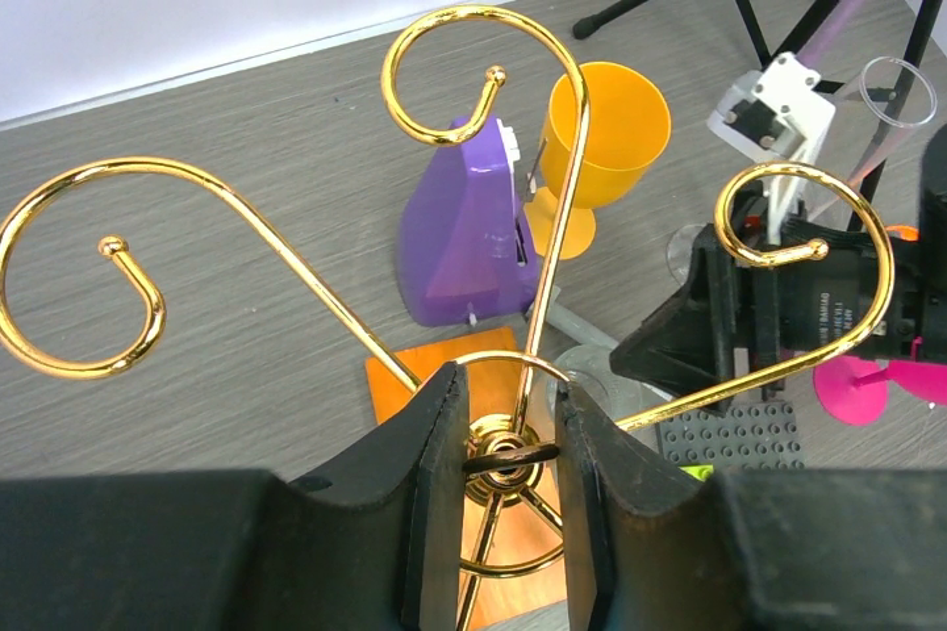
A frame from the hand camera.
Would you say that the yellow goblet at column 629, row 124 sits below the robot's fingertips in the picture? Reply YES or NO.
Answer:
NO
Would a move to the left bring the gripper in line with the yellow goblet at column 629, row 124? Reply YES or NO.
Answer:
NO
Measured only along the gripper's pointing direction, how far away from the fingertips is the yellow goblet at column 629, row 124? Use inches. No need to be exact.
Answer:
roughly 11 in
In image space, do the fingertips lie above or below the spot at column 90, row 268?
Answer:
below
